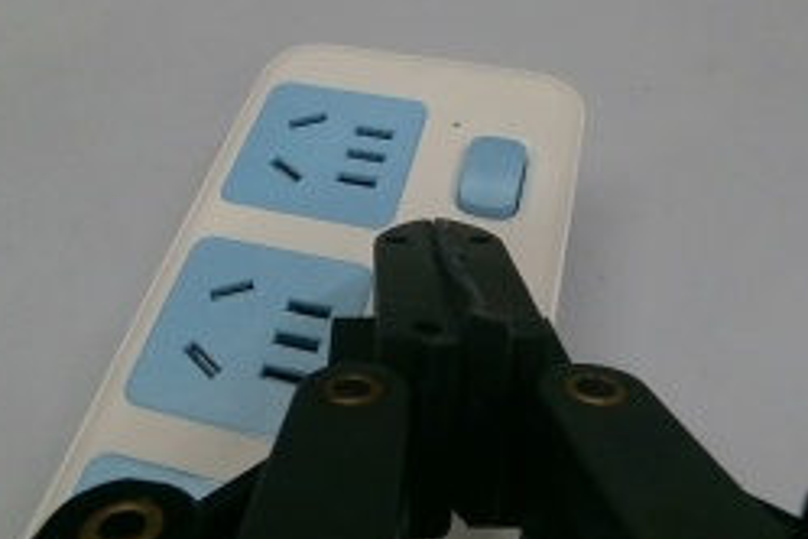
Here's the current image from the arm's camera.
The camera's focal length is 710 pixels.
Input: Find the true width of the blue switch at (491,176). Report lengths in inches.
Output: Best guess: 0.4 in.
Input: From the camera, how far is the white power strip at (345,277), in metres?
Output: About 0.122 m.
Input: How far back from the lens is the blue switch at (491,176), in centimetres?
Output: Its depth is about 13.0 cm.
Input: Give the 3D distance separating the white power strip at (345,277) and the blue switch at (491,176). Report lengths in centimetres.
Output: The distance is about 3.3 cm.
